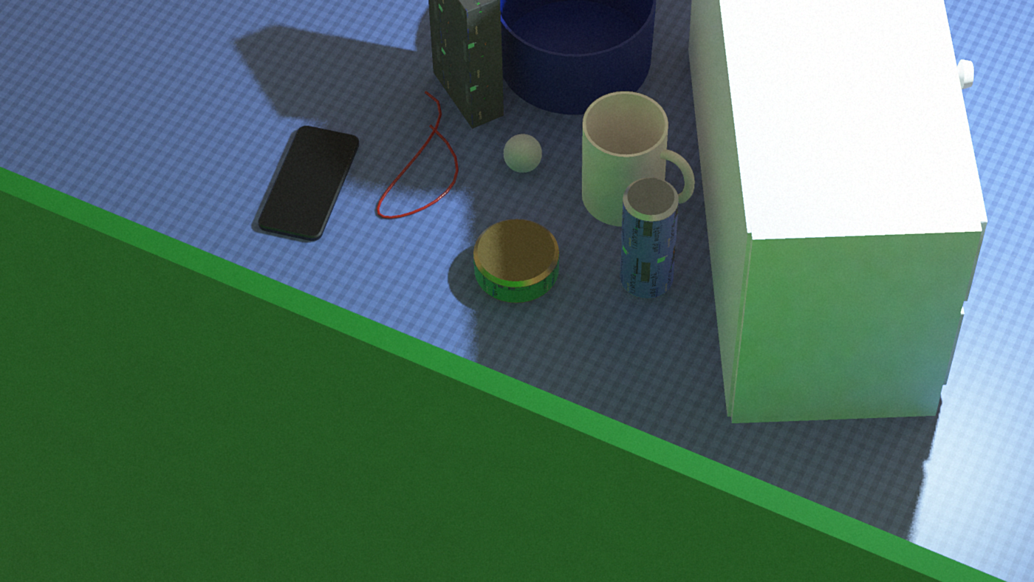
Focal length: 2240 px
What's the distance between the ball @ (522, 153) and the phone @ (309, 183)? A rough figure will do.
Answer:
About 0.2 metres.
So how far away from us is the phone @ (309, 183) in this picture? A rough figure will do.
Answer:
About 2.3 metres.
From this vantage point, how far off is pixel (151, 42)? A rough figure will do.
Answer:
About 2.4 metres.
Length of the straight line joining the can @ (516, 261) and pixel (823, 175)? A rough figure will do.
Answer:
About 0.4 metres.
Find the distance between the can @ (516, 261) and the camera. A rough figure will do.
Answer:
About 2.2 metres.
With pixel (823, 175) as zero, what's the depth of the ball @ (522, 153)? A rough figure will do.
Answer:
About 0.3 metres.
